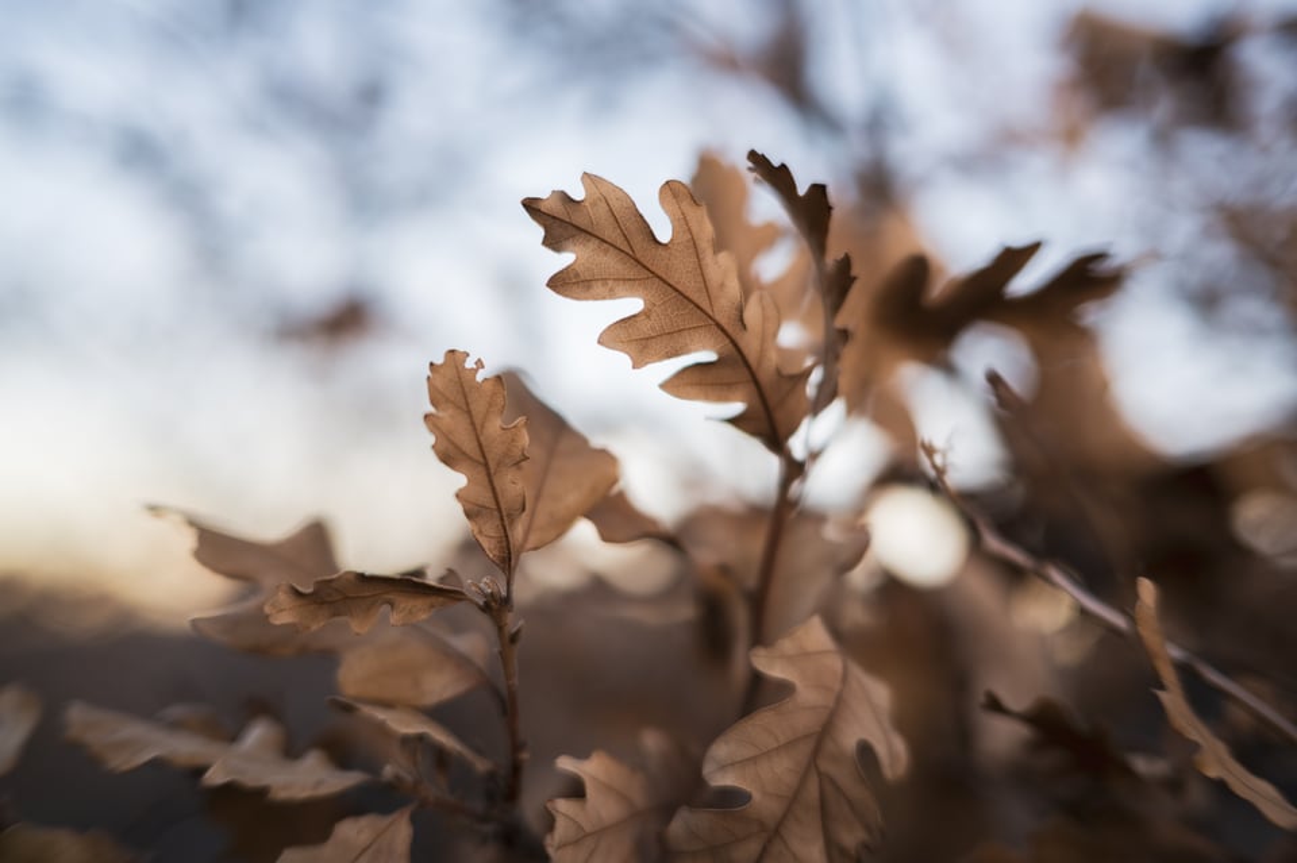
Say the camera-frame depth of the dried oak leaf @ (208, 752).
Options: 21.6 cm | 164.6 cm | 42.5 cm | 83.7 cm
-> 21.6 cm
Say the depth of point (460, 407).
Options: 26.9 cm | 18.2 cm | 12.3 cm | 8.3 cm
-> 18.2 cm
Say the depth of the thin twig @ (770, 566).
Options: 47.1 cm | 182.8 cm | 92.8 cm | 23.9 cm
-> 23.9 cm
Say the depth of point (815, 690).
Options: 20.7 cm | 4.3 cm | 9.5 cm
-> 20.7 cm
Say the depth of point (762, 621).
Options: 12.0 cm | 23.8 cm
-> 23.8 cm
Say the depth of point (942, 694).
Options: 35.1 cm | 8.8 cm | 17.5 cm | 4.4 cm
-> 35.1 cm
